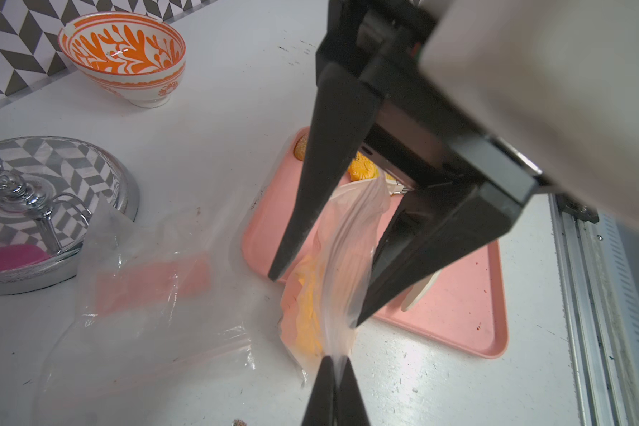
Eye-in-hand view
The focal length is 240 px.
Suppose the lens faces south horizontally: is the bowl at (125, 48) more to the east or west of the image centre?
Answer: East
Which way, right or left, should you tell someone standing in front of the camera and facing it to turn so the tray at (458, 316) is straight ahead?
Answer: Left
